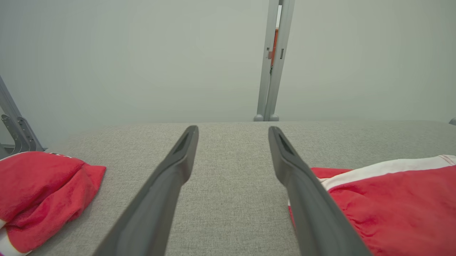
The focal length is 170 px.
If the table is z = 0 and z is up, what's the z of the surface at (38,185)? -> around 4.6 cm
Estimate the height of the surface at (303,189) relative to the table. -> around 13.8 cm
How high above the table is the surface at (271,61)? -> around 8.6 cm
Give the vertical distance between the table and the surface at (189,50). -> around 12.2 cm
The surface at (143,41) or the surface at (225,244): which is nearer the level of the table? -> the surface at (225,244)
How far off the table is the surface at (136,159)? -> around 0.0 cm
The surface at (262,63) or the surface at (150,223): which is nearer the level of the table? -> the surface at (262,63)
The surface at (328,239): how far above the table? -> around 13.8 cm
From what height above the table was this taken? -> around 19.5 cm
